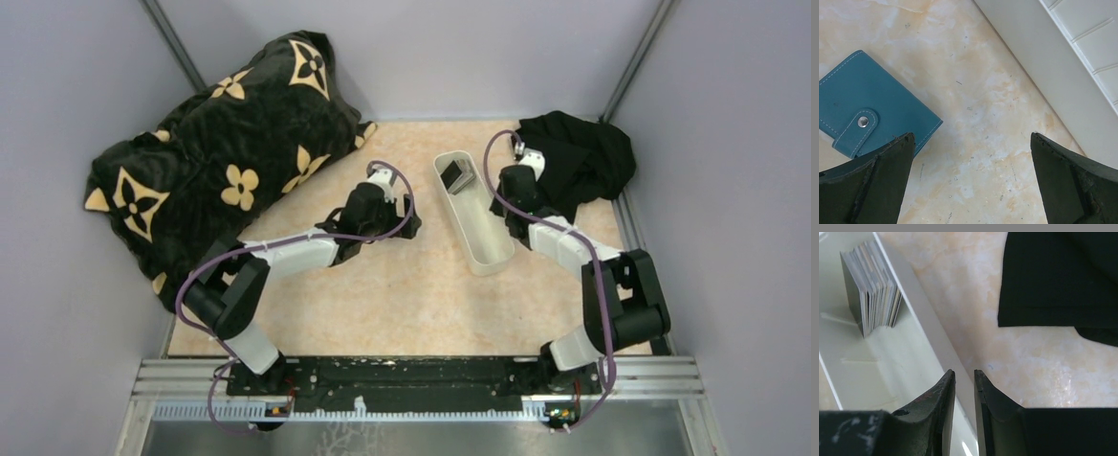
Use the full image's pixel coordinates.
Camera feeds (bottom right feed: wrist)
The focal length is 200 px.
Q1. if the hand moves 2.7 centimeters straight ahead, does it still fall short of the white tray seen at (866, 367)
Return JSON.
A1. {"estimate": true}

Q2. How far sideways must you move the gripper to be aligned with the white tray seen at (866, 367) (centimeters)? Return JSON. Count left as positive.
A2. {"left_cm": 11.6}

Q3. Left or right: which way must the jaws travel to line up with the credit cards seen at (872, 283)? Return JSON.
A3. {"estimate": "left"}

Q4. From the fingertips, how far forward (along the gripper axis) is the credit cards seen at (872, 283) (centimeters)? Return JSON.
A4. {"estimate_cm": 8.4}

